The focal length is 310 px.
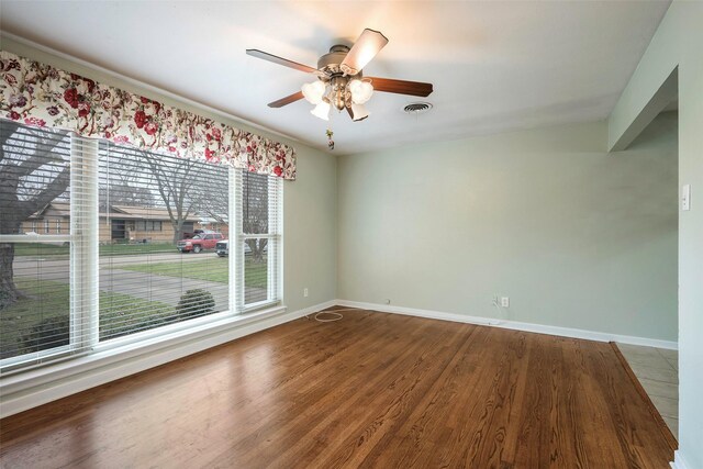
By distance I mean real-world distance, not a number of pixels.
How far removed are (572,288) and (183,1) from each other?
428 cm

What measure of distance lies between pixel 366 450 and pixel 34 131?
2958 millimetres

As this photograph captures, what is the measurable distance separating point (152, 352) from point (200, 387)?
0.67 metres

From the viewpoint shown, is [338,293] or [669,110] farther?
[338,293]

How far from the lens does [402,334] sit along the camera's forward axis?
3.62 meters

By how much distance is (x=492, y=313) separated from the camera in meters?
3.91

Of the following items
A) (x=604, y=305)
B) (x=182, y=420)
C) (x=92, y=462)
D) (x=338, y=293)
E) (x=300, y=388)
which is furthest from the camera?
(x=338, y=293)

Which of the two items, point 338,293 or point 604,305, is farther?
point 338,293

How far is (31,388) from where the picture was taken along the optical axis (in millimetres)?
2068

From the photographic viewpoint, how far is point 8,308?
2004 millimetres

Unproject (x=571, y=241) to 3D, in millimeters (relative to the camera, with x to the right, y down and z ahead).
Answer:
(2481, 74, 3492)

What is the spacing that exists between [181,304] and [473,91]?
3.36 meters

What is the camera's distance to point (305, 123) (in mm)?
3473

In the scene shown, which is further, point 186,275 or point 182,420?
point 186,275

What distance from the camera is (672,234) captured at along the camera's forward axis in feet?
10.2

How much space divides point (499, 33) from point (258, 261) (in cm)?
322

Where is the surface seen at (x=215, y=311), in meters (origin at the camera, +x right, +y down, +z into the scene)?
(-1.46, 0.83, 3.35)

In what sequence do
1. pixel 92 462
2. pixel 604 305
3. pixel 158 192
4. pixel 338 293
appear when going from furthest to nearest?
pixel 338 293
pixel 604 305
pixel 158 192
pixel 92 462

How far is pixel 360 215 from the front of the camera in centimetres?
486

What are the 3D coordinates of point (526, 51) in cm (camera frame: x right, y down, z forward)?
(118, -123, 209)

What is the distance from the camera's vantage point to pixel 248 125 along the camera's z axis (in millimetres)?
3504

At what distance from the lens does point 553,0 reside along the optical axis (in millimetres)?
1636

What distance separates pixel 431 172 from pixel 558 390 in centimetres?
285
